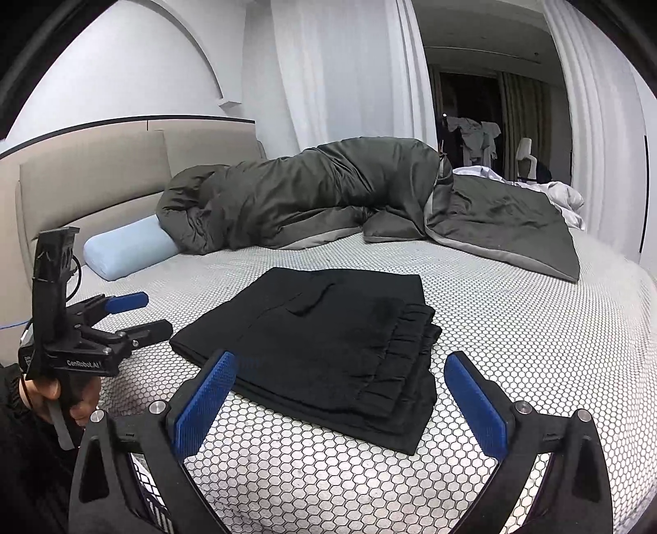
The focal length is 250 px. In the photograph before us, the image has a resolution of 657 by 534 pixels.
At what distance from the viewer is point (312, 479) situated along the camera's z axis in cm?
15.1

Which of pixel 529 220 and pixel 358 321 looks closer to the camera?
pixel 358 321

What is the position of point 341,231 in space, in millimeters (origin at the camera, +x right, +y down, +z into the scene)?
(10, -165, 858)

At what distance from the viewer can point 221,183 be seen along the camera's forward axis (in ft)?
2.74

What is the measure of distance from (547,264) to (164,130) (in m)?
1.89

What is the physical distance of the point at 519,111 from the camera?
2.63 meters

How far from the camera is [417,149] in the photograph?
84.8 centimetres

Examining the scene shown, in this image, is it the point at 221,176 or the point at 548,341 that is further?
the point at 221,176

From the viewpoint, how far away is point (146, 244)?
2.377ft

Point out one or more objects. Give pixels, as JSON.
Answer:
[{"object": "white chair", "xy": [525, 147]}, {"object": "beige padded headboard", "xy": [95, 181]}]

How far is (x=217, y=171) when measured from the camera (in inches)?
35.31

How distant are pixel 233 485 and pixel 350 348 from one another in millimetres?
178

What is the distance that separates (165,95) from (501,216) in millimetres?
2145

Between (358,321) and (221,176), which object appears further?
(221,176)

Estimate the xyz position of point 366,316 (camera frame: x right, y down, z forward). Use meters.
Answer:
(0.034, 0.044, 0.310)

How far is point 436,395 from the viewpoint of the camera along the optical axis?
0.21 metres

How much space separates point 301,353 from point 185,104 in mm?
2066

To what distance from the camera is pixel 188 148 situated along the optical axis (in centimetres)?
128.1
